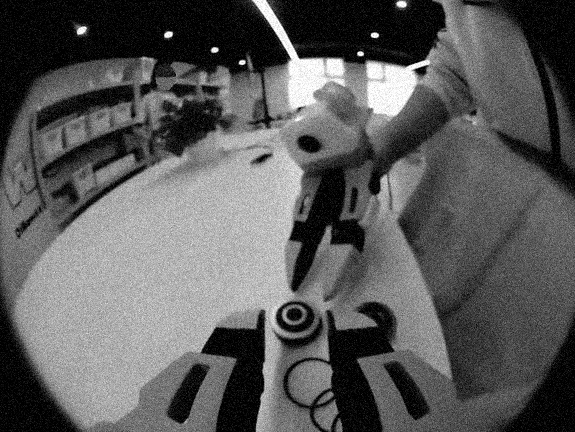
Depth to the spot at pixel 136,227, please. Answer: 317 millimeters
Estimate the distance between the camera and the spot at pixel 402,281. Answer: 179 millimeters
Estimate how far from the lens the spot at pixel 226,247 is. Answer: 251 millimeters
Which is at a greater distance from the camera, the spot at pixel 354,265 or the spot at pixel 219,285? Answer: The spot at pixel 219,285
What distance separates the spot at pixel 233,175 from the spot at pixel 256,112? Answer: 1638 millimeters
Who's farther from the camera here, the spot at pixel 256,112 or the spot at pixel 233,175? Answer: The spot at pixel 256,112
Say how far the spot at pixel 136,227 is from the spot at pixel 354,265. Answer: 430 millimeters
